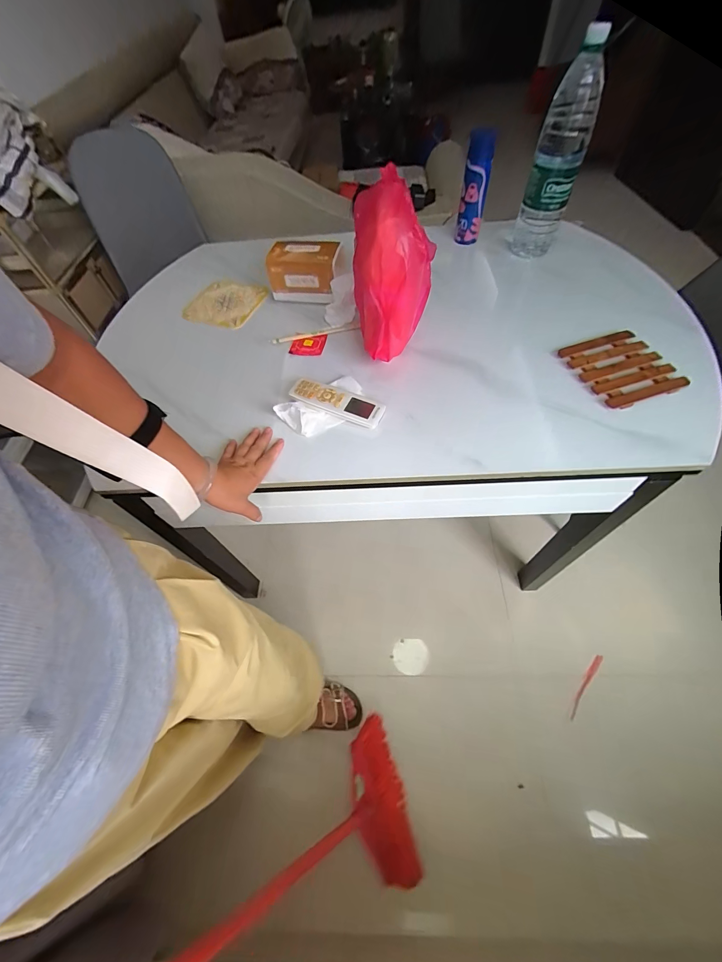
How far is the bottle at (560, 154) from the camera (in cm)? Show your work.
Endpoints: (604, 21), (524, 258)
True span ≈ 49.3 cm
Span in pixels = √((604 - 524)² + (258 - 21)²) = 250 px
Focal length ≈ 360 px
Depth = focal length × true span / span in pixels = 360 × 49.3 / 250 = 71.0 cm
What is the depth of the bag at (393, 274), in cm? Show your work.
Endpoints: (391, 162), (391, 361)
True span ≈ 32.2 cm
Span in pixels = 361 - 162 = 199 px
Depth = focal length × true span / span in pixels = 360 × 32.2 / 199 = 58.3 cm
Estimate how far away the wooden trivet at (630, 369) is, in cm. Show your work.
Endpoints: (555, 353), (690, 381)
True span ≈ 23.2 cm
Span in pixels = √((690 - 555)² + (381 - 353)²) = 138 px
Depth = focal length × true span / span in pixels = 360 × 23.2 / 138 = 60.5 cm
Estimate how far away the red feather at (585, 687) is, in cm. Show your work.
Endpoints: (601, 655), (570, 718)
True span ≈ 20.3 cm
Span in pixels = √((601 - 570)² + (718 - 655)²) = 70 px
Depth = focal length × true span / span in pixels = 360 × 20.3 / 70 = 104.4 cm
